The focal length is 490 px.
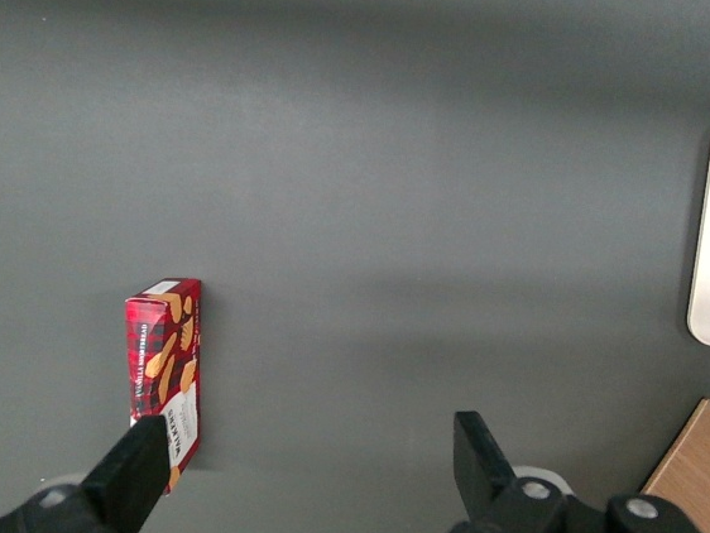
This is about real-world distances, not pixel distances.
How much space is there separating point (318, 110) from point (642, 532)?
478mm

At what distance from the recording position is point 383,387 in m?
0.56

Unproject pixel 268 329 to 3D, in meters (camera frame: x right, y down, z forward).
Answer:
(-0.096, 0.069, 0.542)

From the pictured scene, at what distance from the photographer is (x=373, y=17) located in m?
0.49

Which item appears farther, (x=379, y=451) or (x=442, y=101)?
(x=379, y=451)

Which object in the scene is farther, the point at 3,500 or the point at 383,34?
the point at 3,500

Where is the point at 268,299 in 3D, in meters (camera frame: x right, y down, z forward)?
(-0.095, 0.037, 0.537)

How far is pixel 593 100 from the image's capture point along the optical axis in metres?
0.52

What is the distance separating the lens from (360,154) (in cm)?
51.7

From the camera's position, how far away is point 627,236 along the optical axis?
21.46 inches

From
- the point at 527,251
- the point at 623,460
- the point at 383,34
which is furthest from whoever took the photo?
the point at 623,460

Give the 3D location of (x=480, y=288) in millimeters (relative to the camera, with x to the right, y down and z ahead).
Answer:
(138, 24, 543)

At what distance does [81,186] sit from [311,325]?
0.942 ft

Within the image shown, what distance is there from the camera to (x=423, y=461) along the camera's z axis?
0.57m

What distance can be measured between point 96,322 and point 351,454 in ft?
1.06

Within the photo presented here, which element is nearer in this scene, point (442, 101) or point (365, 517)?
point (442, 101)

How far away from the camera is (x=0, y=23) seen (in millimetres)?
484

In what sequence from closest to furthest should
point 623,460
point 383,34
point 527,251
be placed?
point 383,34, point 527,251, point 623,460

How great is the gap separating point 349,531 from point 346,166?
16.71 inches

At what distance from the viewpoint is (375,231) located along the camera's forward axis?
1.736 feet

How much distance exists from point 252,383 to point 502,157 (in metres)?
0.37

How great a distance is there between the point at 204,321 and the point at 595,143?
469 mm

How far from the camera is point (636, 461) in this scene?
0.59 m
